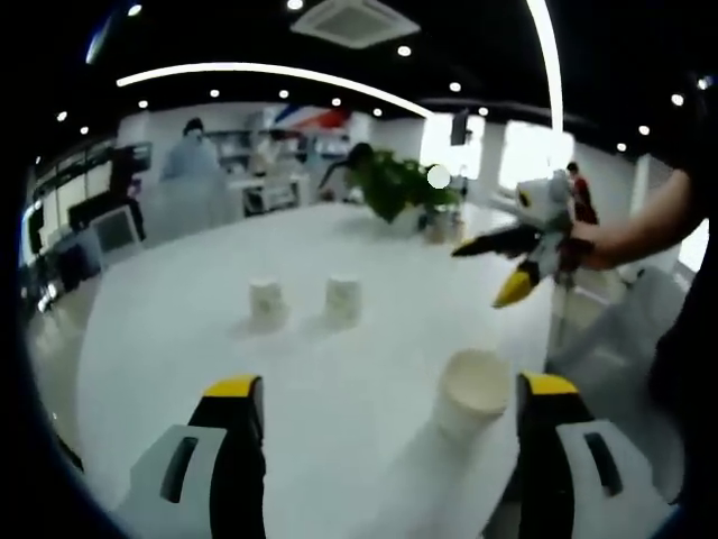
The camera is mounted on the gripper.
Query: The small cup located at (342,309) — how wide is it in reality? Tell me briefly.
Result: About 5.7 centimeters.
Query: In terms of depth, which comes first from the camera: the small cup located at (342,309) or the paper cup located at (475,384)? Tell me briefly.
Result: The paper cup, it seems.
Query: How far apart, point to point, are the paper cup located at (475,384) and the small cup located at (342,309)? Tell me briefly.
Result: Best guess: 24.5 centimeters.
